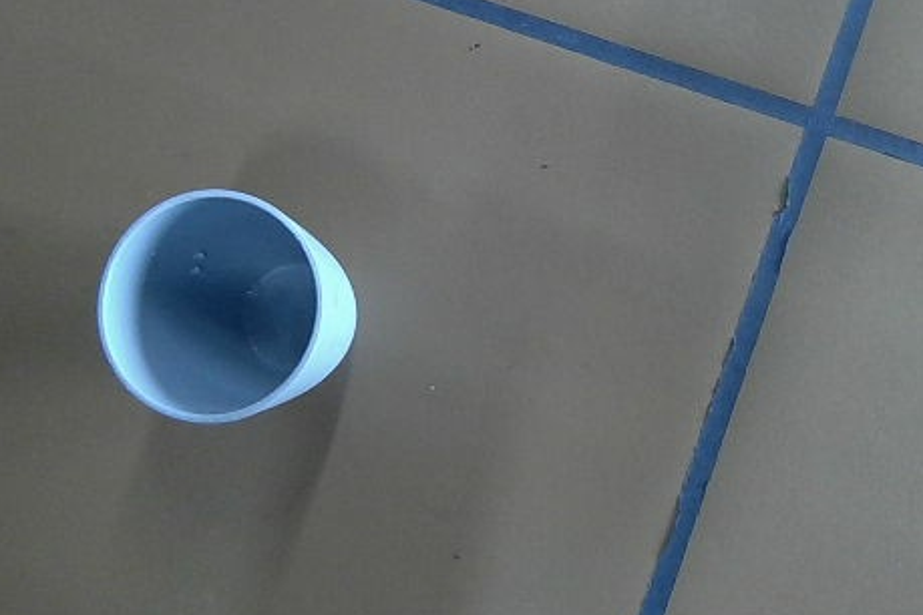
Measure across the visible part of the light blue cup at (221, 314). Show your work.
Actual size ≈ 8.2 cm
Opposite edges: (132, 225), (300, 392)
Apparent size = sqrt((300 - 132)^2 + (392 - 225)^2) = 237 px
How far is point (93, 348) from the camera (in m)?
0.422
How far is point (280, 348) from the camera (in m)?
0.415
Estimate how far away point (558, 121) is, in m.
0.422
